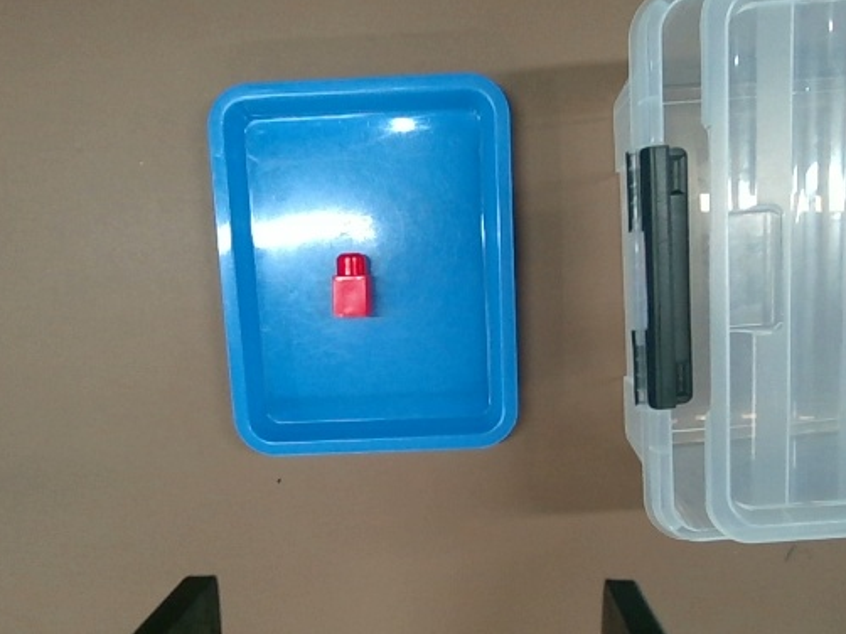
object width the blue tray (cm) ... 26.3
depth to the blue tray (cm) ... 60.0
